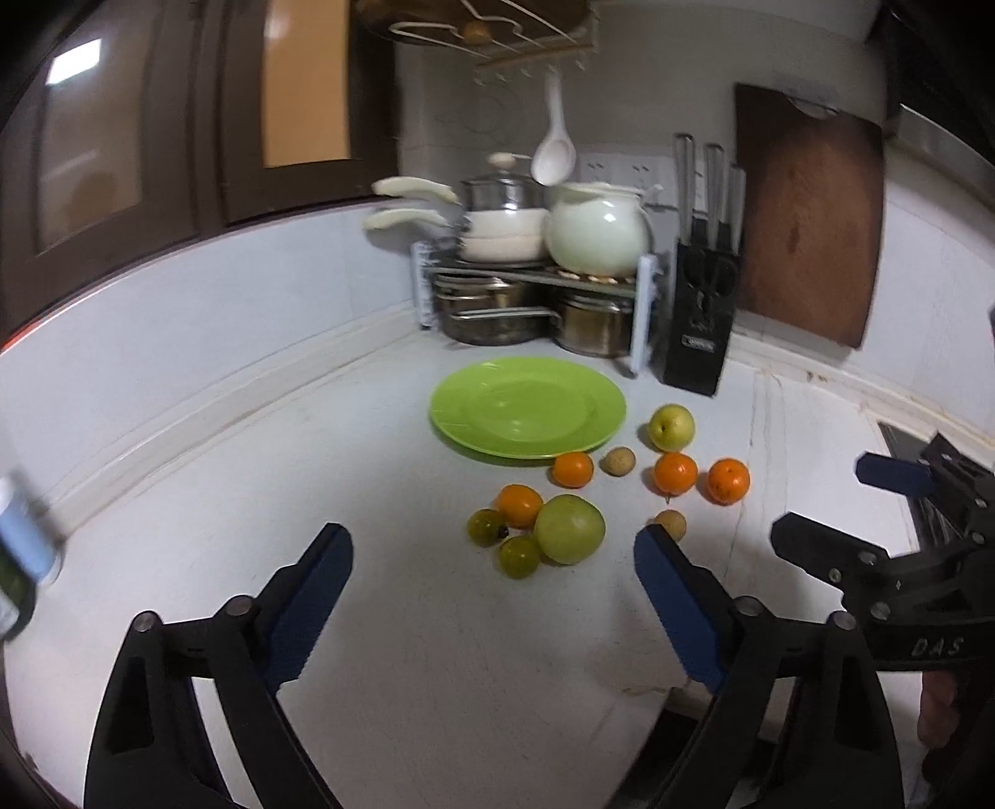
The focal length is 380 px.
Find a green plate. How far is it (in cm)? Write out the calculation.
Location: (527, 408)
Edge pixels: (430, 408), (625, 408)
Span in the image = 625 − 430 = 195 px
Real span ≈ 21.9 cm
Distance = focal length × real span ÷ span in the image = 380 × 21.9 ÷ 195 = 42.7 cm
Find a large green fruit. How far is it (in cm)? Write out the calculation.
Location: (568, 532)
Edge pixels: (551, 559), (586, 501)
Span in the image = √((586 − 551)² + (559 − 501)²) = 68 px
Real span ≈ 4.7 cm
Distance = focal length × real span ÷ span in the image = 380 × 4.7 ÷ 68 = 26.3 cm
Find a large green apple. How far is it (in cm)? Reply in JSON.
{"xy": [671, 425], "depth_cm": 34.9}
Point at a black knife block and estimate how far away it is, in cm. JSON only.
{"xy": [706, 279], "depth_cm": 38.7}
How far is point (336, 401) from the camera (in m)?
0.488
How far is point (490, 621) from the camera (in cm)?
22.8
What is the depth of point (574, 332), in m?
0.570
